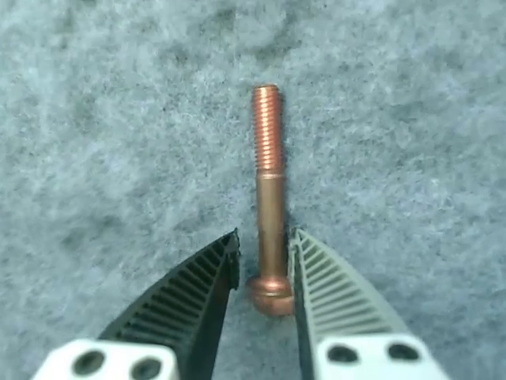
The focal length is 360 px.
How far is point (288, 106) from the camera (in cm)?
12.1
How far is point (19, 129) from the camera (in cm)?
12.1
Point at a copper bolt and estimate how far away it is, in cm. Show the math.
Pixel: (270, 198)
Edges: (260, 85), (272, 315)
Size in pixels = sqrt((272 - 260)^2 + (315 - 85)^2) = 230 px
Real size: about 7.7 cm
Distance = focal length * real size / size in pixels = 360 * 7.7 / 230 = 12.1 cm
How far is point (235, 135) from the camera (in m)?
0.122
